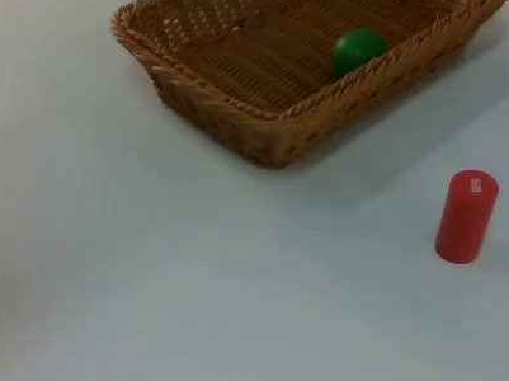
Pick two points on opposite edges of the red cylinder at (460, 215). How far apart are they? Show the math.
Actual size: about 2.9 cm
Opposite edges: (443, 211), (488, 222)
Size in the image = sqrt((488 - 443)^2 + (222 - 211)^2) = 46 px
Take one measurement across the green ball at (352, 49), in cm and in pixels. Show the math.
Actual size: about 4.0 cm
Opposite edges: (332, 61), (379, 34)
Size in the image = sqrt((379 - 332)^2 + (61 - 34)^2) = 54 px
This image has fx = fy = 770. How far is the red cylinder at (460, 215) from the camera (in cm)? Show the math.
Depth = focal length * actual size / size in the image = 770 * 2.9 / 46 = 48.5 cm
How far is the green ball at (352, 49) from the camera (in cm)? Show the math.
Depth = focal length * actual size / size in the image = 770 * 4.0 / 54 = 57.0 cm
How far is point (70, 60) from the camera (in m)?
0.657
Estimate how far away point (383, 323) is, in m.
0.481
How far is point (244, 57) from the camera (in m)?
0.644
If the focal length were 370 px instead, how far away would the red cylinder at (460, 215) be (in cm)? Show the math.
Depth = focal length * actual size / size in the image = 370 * 2.9 / 46 = 23.3 cm
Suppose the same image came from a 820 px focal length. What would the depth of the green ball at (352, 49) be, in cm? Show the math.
Depth = focal length * actual size / size in the image = 820 * 4.0 / 54 = 60.7 cm
